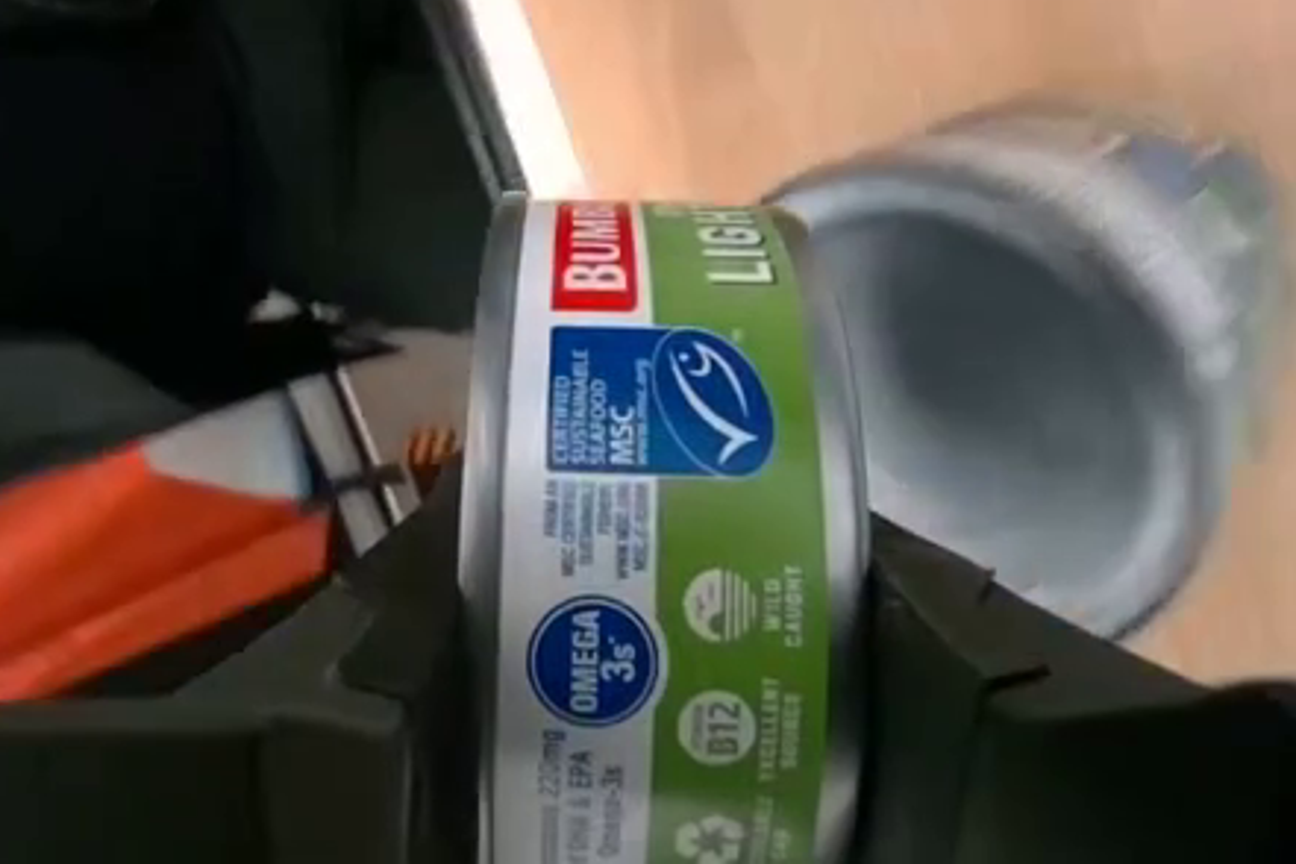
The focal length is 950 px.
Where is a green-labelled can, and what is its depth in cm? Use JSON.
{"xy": [659, 495], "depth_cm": 7.3}
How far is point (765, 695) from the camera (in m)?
0.071
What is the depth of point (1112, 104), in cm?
19.3
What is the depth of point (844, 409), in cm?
7.9
